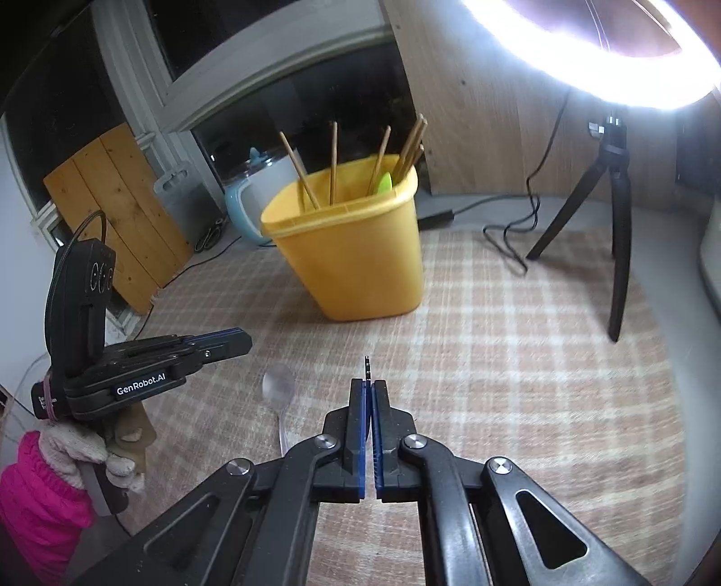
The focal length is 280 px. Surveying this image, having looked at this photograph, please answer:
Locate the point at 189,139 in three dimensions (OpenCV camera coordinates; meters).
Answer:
(-0.490, -0.493, 0.553)

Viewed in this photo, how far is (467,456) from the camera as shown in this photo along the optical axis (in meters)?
0.185

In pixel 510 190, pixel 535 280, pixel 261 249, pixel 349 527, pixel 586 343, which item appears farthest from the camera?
pixel 261 249

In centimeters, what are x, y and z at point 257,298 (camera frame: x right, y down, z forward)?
(-16.0, -2.3, 40.1)

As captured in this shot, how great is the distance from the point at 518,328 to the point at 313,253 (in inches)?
8.23

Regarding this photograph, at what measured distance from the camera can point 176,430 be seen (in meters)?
0.276

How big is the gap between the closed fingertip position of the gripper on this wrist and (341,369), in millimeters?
150

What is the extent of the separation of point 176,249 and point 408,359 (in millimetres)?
671

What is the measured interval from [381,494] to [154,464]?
1.193 feet

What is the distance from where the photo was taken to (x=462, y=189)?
0.442 metres

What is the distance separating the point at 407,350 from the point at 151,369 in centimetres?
22.1

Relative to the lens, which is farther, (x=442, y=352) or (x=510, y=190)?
(x=510, y=190)

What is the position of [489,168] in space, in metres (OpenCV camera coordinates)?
(0.218, -0.251, 0.398)

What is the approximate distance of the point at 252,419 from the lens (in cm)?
26.2

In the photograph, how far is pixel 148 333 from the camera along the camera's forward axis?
453 millimetres

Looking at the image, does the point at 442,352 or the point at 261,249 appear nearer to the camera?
the point at 442,352

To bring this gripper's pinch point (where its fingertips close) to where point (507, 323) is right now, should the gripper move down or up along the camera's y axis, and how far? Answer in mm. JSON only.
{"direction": "up", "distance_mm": 26}

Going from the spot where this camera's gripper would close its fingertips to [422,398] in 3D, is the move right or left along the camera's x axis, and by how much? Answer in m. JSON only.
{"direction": "right", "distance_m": 0.051}

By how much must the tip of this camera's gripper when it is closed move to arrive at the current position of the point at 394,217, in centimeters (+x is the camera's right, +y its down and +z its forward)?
(2.3, -11.1, 7.8)

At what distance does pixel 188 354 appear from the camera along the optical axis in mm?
157

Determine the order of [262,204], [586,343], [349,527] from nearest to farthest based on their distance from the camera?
[349,527], [586,343], [262,204]

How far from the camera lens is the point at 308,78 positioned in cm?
42.6

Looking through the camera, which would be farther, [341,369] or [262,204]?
[262,204]

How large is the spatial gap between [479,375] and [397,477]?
186 millimetres

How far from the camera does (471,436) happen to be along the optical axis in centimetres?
19.5

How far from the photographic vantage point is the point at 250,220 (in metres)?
0.462

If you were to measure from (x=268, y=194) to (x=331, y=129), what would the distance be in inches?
9.27
